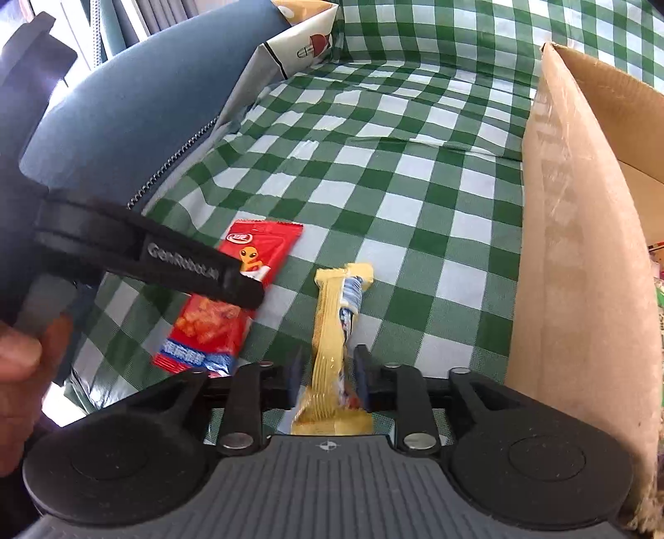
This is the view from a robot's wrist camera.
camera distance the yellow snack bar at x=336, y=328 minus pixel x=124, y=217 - 0.072 m
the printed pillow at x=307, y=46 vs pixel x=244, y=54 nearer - pixel x=244, y=54
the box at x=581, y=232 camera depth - 0.097 m
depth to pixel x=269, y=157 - 0.311 m
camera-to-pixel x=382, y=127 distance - 0.316 m
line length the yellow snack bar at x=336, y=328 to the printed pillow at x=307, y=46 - 0.433 m
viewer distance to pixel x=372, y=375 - 0.099 m
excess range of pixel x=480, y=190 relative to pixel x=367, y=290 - 0.039 m
